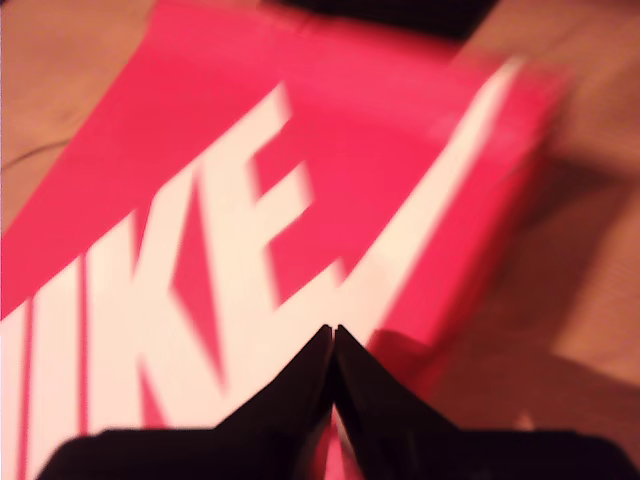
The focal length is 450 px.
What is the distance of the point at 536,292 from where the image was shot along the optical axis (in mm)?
238

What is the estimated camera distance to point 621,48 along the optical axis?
0.869ft

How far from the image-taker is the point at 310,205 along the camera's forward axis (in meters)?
0.17

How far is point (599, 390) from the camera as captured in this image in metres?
0.21

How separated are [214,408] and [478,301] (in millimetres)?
151

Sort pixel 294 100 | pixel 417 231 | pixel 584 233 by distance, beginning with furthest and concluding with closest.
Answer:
pixel 584 233, pixel 294 100, pixel 417 231

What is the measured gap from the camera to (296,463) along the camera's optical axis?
0.240 feet

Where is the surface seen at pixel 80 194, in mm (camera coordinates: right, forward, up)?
(-121, 226, 23)

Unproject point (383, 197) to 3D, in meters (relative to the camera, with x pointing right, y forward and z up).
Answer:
(0.021, 0.165, 0.015)

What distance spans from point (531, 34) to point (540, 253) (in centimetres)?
14.5

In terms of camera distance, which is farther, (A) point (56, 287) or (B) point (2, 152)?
(B) point (2, 152)

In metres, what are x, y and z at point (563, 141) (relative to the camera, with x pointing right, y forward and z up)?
(0.135, 0.260, 0.056)

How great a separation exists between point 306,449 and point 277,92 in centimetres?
15.8

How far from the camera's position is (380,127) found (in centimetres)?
17.5

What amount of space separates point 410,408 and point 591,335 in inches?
7.10

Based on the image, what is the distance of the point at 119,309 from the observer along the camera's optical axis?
193mm

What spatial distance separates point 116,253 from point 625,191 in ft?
0.84

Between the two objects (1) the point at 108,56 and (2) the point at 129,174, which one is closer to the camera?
(2) the point at 129,174

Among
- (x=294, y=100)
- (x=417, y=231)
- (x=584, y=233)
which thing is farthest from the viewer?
(x=584, y=233)

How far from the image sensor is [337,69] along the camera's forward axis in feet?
0.62

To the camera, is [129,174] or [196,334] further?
[129,174]

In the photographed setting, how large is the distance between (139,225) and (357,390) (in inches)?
5.89

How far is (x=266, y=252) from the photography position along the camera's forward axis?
6.90 inches
